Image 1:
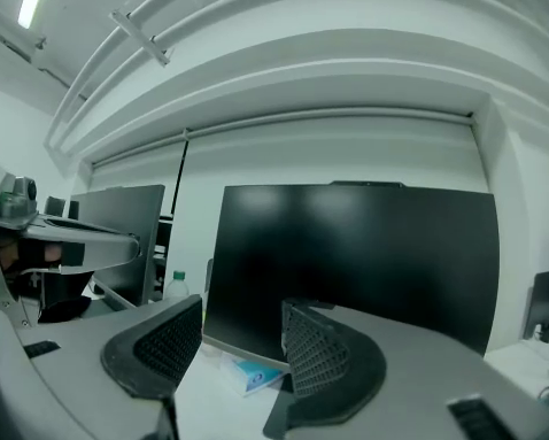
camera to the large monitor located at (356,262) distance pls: Along the camera's viewing axis, the large monitor located at (356,262) is 0.252 meters out.
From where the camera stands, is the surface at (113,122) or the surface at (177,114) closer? Between the surface at (113,122) and the surface at (177,114), the one closer to the camera is the surface at (177,114).
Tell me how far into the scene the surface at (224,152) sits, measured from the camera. From where the picture was taken, the surface at (224,152) is about 0.917 meters away.
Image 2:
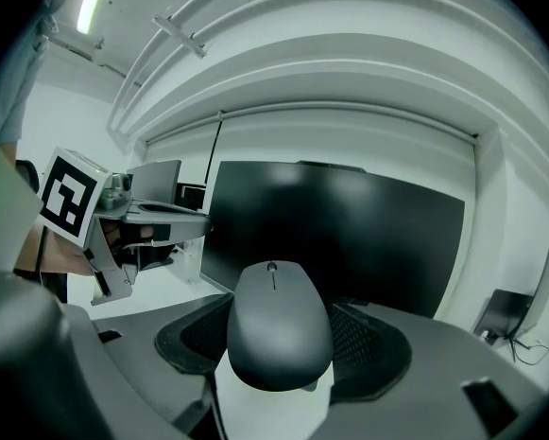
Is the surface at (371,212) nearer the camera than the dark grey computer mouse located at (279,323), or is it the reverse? When the surface at (371,212) and the dark grey computer mouse located at (279,323) are compared by distance to the camera, the closer is the dark grey computer mouse located at (279,323).
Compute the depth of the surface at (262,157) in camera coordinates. From the lens, the surface at (262,157) is about 0.829 meters away.
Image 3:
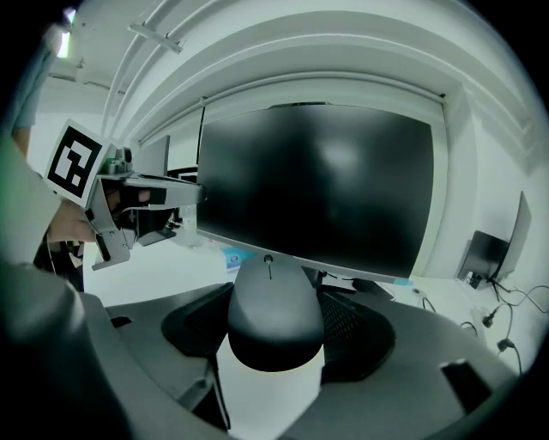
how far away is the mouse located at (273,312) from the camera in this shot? The distance from the camera to the mouse located at (273,312) is 0.064 meters.
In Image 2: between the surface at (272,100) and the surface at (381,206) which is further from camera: Seen from the camera, of the surface at (272,100) and the surface at (381,206) the further one is the surface at (272,100).
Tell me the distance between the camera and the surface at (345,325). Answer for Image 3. The surface at (345,325) is at a depth of 0.052 meters.
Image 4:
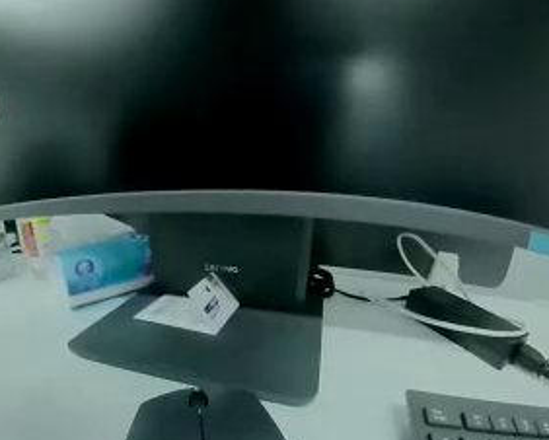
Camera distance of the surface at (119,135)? In camera coordinates, the surface at (119,135) has a depth of 0.212 meters.
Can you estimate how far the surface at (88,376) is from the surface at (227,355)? Measured in 3D, the distance from the surface at (227,355) to the surface at (88,376) is 0.110 meters.
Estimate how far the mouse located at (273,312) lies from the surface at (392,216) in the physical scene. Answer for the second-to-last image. As the crow flies, the surface at (392,216) to the mouse located at (273,312) is 0.233 meters.
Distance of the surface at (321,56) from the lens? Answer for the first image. The camera is separated from the surface at (321,56) by 0.663 meters.
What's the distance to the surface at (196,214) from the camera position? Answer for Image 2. The scene depth at the surface at (196,214) is 0.175 meters.
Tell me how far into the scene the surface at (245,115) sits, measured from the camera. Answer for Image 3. Relative to the camera, the surface at (245,115) sits at a depth of 0.241 meters.
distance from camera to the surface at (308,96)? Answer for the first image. The surface at (308,96) is at a depth of 0.736 meters.
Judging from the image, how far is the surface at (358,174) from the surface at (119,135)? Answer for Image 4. Measured in 3D, the distance from the surface at (358,174) to the surface at (119,135) is 0.173 meters.
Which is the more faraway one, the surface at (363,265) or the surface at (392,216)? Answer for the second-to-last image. Between the surface at (392,216) and the surface at (363,265), the one that lies farther from the camera is the surface at (363,265).
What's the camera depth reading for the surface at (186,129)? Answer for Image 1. Measured from the camera, the surface at (186,129) is 0.963 meters away.
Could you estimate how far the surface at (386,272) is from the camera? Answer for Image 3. The surface at (386,272) has a depth from the camera of 0.187 meters.
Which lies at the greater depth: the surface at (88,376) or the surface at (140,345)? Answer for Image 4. Measured from the camera, the farther of the surface at (88,376) and the surface at (140,345) is the surface at (140,345).
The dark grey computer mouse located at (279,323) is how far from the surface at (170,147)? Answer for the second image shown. As the crow flies, the surface at (170,147) to the dark grey computer mouse located at (279,323) is 1.909 meters.
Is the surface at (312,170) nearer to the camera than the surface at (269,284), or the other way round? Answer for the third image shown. Looking at the surface at (269,284) and the surface at (312,170), the camera sits closer to the surface at (269,284).
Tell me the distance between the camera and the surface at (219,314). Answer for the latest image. From where the picture was taken, the surface at (219,314) is about 0.249 meters away.
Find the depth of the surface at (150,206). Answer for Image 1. The z-distance from the camera to the surface at (150,206) is 0.341 meters.
